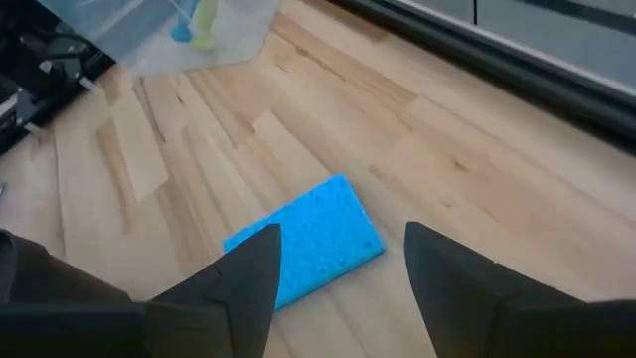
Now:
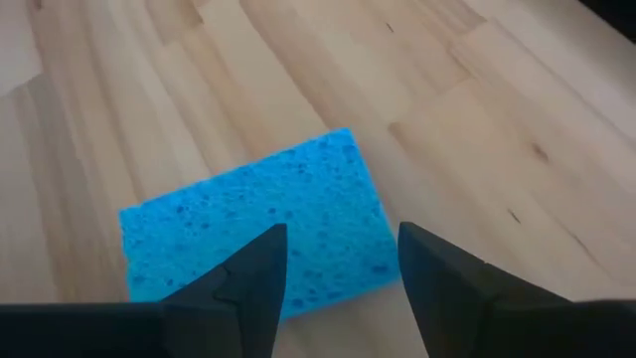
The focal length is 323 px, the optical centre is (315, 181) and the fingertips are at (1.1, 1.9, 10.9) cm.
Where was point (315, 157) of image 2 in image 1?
[324, 192]
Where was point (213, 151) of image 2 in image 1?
[268, 201]
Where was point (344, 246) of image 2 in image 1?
[345, 236]
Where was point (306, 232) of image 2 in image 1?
[324, 232]
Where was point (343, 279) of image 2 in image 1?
[347, 254]
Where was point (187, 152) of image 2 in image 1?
[254, 204]
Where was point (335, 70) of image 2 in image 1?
[333, 142]
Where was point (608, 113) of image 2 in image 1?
[500, 137]
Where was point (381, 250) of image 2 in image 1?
[366, 234]
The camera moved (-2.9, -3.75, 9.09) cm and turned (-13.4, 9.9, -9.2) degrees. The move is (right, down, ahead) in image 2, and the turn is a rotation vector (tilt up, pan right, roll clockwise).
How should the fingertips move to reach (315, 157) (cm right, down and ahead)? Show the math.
Match in image 1: (324, 192)
Lens distortion: small
Without the rotation = (324, 192) rotated by (13.4, -9.9, 9.2) degrees = (272, 112)
Shift in y = 112 - 157 = -45 px
Pixels from centre = 112 - 181 = -69 px
Depth = (focal length * move down - pixels from centre * move ahead) / shift = (323 * (-3.75) - (-69) * 9.09) / (-45) = (-1211.25 - (-627.21)) / (-45) = -584.04 / (-45) = 13.0 cm
Right of the camera = (x - centre x) * depth / focal length = (315 - 315) * 13.0 / 323 = 0.0 cm
Down from the camera = (y - centre y) * depth / focal length = (157 - 181) * 13.0 / 323 = -1.0 cm
From the fingertips = (right, down, depth) - fingertips = (0.0, -1.0, 13.0) - (1.1, 1.9, 10.9) = (-1.1, -2.9, 2.1) cm
Between the fingers? no
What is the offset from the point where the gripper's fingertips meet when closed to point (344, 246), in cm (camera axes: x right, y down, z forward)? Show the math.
Match in image 1: (345, 236)
Lens distortion: small
Without the rotation = (345, 236) rotated by (13.4, -9.9, 9.2) degrees = (286, 160)
Shift in y = 160 - 246 = -86 px
Pixels from centre = 160 - 181 = -21 px
Depth = (focal length * move down - pixels from centre * move ahead) / shift = (323 * (-3.75) - (-21) * 9.09) / (-86) = (-1211.25 - (-190.89)) / (-86) = -1020.36 / (-86) = 11.9 cm
Right of the camera = (x - centre x) * depth / focal length = (344 - 315) * 11.9 / 323 = 1.1 cm
Down from the camera = (y - centre y) * depth / focal length = (246 - 181) * 11.9 / 323 = 2.4 cm
From the fingertips = (right, down, depth) - fingertips = (1.1, 2.4, 11.9) - (1.1, 1.9, 10.9) = (0.0, 0.5, 1.0) cm
Between the fingers? maybe
